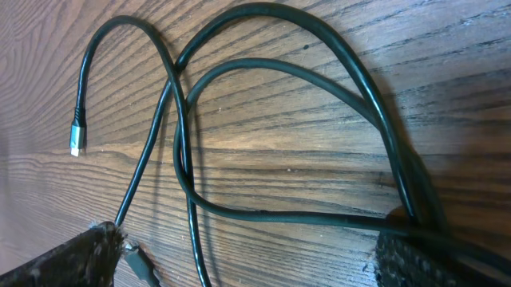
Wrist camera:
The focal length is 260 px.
Q: How far is the silvery-tipped plug @ x=76, y=131 displaced sideways from the gripper fingers?
A: left by 15.0cm
Q: What is the remaining forward travel for the fingers to reach the silvery-tipped plug @ x=76, y=131?
A: around 12.8cm
